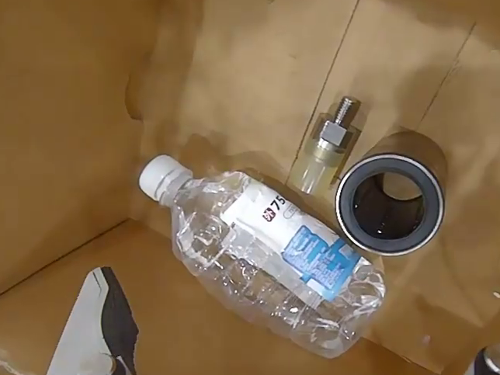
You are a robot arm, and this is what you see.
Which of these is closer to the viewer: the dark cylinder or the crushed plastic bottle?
the dark cylinder
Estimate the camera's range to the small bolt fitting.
22.6 centimeters
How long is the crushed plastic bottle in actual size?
18.5 centimeters
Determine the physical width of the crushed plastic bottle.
8.3 centimeters
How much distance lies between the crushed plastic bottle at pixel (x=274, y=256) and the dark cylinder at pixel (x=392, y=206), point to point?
8.3 centimeters
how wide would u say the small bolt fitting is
2.8 centimeters
